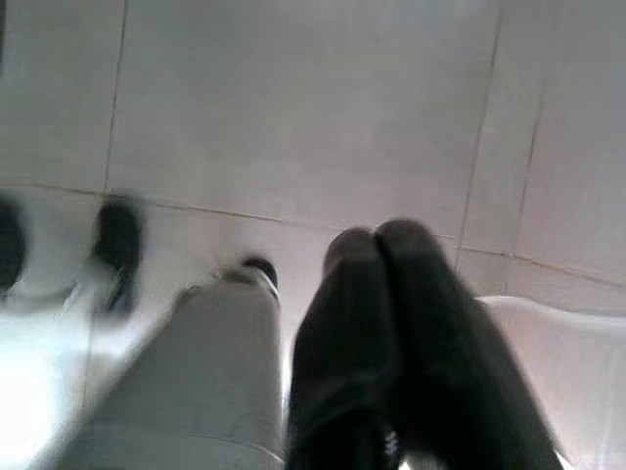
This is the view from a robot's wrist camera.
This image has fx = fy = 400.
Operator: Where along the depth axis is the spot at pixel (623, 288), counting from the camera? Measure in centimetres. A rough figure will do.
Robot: 43
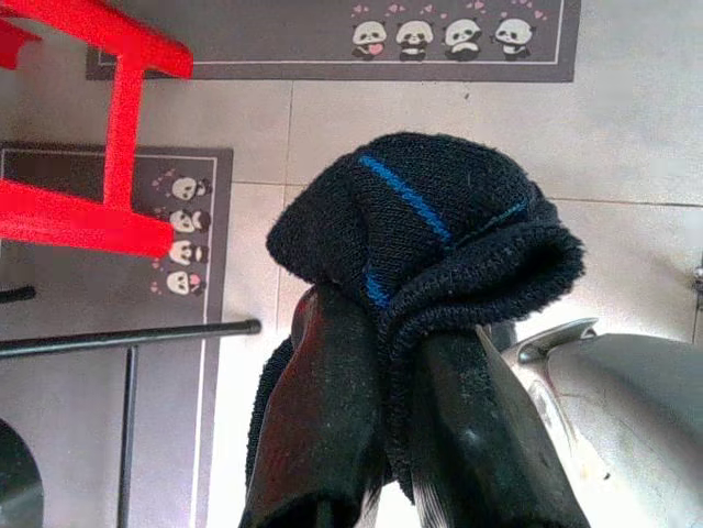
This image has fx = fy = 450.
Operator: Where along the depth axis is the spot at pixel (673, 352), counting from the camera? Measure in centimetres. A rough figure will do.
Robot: 24
